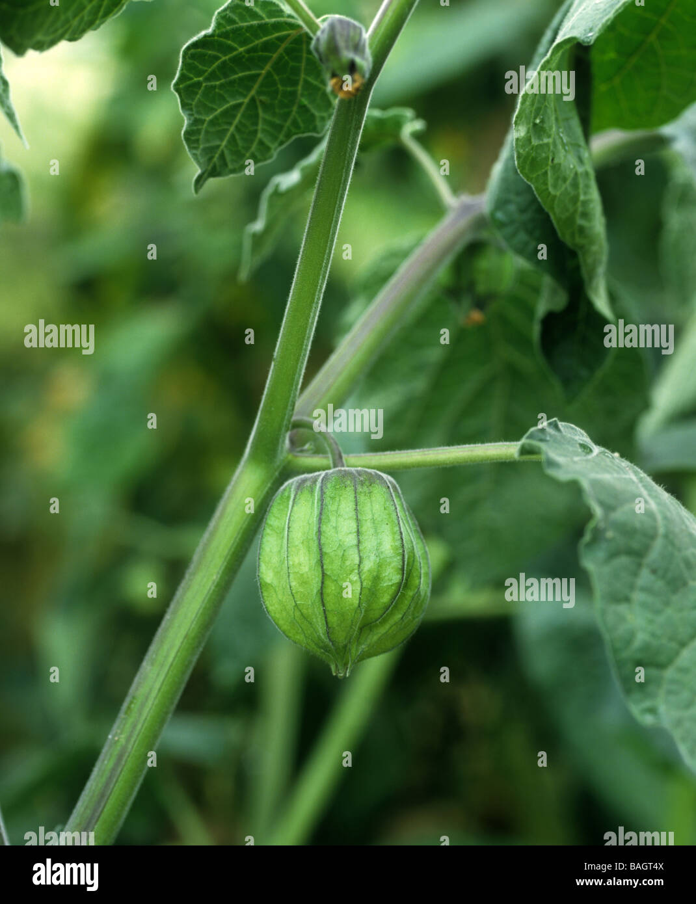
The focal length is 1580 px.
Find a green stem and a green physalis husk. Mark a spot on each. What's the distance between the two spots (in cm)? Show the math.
Green stem: pixel (414, 458), depth ≈ 27.5 cm
Green physalis husk: pixel (343, 565), depth ≈ 26.3 cm
Gap in the image plane ≈ 2.2 cm
Depth gap = 27.5 - 26.3 = 1.2 cm
Straight-line distance = sqrt(gap in the image plane^2 + depth gap^2) = sqrt(2.2^2 + 1.2^2) = 2.5 cm
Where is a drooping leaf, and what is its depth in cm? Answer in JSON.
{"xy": [304, 181], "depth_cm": 34.9}
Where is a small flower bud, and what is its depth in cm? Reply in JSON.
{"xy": [343, 54], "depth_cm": 24.7}
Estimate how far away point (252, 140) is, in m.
0.287
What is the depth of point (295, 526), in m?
0.265
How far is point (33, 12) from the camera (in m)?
0.294
